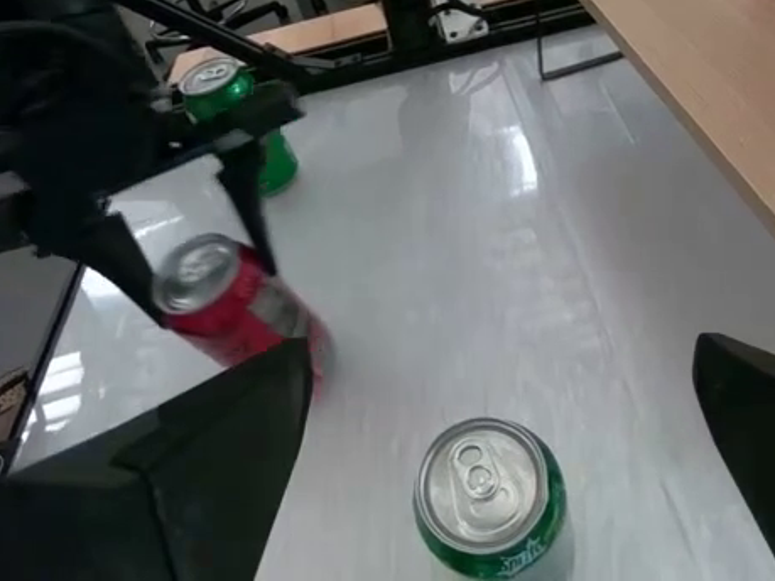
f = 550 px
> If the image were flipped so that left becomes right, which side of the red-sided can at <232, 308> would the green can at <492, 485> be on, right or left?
left
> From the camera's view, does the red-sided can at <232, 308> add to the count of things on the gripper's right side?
no
